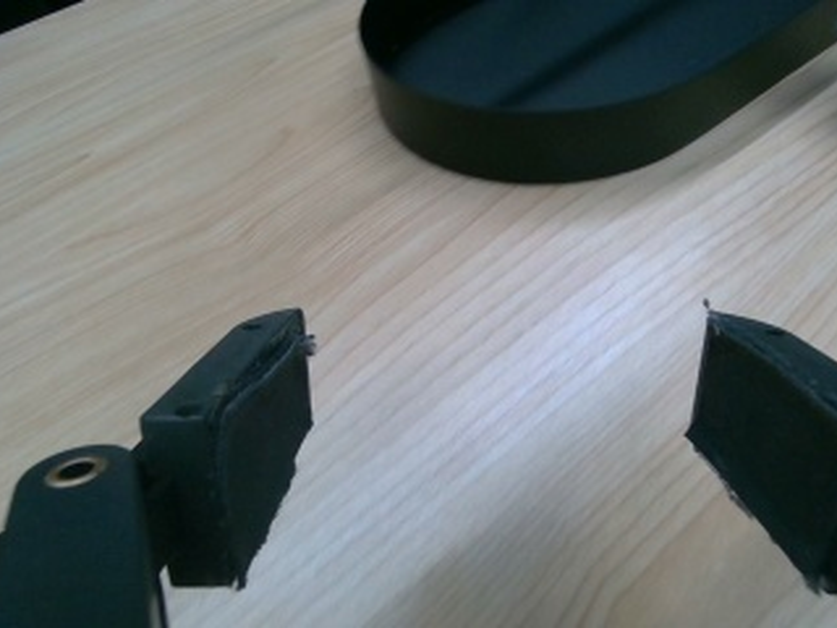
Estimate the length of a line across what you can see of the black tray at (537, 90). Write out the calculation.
Physical size ≈ 14.7 cm
Edges: (375, 91), (765, 91)
Size in the image = 765 − 375 = 390 px
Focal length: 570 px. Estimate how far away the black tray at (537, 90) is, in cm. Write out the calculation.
Distance = focal length × physical size ÷ size in the image = 570 × 14.7 ÷ 390 = 21.5 cm
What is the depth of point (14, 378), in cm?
18.5
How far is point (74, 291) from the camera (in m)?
0.20
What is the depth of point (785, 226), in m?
0.18
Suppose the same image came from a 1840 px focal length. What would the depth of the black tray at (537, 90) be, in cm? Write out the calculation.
Distance = focal length × physical size ÷ size in the image = 1840 × 14.7 ÷ 390 = 69.4 cm
